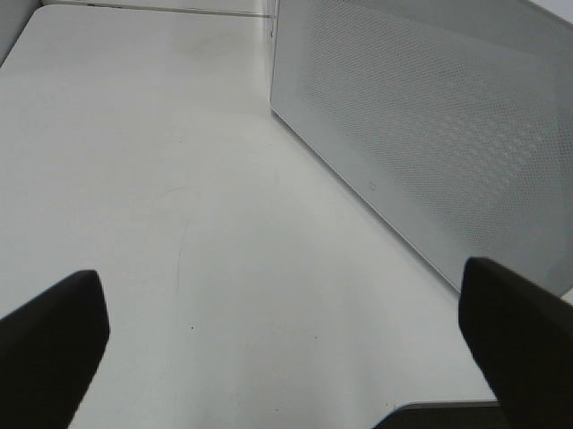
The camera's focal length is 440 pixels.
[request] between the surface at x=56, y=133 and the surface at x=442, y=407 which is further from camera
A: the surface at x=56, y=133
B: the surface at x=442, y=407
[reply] A
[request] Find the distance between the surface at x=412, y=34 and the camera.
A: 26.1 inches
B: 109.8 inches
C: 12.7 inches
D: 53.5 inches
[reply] C
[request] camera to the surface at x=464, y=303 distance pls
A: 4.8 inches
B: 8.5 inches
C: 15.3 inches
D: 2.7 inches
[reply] A
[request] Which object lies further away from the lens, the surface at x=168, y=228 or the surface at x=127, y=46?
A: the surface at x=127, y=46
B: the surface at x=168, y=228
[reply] A
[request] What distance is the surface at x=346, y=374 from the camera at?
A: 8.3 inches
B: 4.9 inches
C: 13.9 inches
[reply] C
